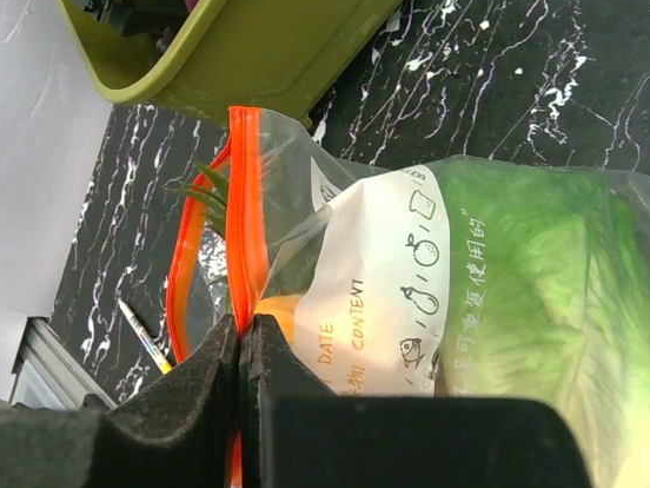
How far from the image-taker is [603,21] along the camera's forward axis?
34.1 cm

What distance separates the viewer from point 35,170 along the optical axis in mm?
668

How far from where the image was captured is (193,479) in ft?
0.210

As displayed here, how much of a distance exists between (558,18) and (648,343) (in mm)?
235

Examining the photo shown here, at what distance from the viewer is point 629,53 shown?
1.077ft

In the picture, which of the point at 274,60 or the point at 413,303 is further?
the point at 274,60

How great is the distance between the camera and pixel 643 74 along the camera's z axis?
1.058ft

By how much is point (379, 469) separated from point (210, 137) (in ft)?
1.815

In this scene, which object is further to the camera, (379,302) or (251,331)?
(379,302)

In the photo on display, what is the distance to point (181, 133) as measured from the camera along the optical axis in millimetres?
584

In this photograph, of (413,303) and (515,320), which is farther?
(515,320)

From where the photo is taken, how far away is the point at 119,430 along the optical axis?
3.8 cm

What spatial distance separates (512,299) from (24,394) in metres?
0.766

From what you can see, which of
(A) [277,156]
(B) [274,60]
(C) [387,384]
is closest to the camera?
(C) [387,384]

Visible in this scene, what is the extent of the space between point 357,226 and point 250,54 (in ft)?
0.765

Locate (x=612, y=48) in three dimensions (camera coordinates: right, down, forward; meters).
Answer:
(0.175, -0.119, 0.335)

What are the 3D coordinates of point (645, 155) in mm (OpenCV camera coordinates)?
(182, -51, 313)

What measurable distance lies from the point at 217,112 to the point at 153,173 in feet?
0.810

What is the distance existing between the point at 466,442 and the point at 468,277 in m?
0.160

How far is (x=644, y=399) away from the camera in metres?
0.209

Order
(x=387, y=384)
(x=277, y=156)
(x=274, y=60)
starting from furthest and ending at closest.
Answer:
(x=274, y=60)
(x=277, y=156)
(x=387, y=384)

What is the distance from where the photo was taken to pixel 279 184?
17.1 centimetres

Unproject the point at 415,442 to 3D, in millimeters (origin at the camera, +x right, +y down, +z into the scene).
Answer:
(6, 13, 33)
